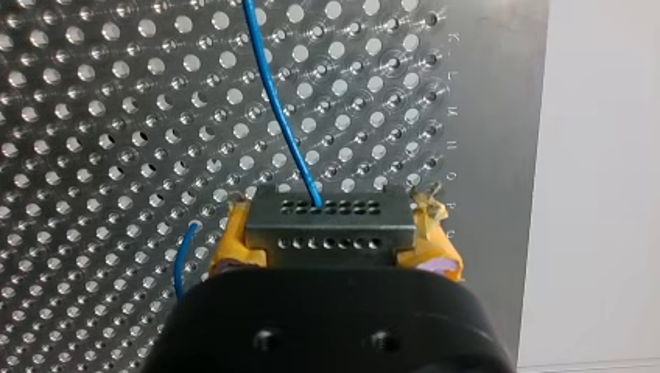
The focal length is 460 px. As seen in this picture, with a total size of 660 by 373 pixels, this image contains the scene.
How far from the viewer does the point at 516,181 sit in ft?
0.943

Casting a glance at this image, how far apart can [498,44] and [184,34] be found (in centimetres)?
17.1

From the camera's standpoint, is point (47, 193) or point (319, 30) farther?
point (47, 193)

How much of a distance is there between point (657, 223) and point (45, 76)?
0.449m

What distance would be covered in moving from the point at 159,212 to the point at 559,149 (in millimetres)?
290

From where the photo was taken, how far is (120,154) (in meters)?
0.282

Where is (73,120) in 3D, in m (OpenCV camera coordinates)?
(-0.149, -0.042, 0.274)

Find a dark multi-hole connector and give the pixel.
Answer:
[327, 226]

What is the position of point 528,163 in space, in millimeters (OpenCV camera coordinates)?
(121, -17, 283)

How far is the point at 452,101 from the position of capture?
0.878 feet

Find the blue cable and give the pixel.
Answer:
(276, 101)

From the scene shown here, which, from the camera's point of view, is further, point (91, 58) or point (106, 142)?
point (106, 142)

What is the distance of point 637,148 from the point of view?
0.355 m

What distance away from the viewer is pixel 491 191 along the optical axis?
29.1cm

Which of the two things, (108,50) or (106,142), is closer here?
(108,50)

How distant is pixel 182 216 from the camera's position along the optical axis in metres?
0.300

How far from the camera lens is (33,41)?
256 millimetres

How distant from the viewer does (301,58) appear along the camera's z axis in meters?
0.258

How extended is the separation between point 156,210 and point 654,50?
355 mm
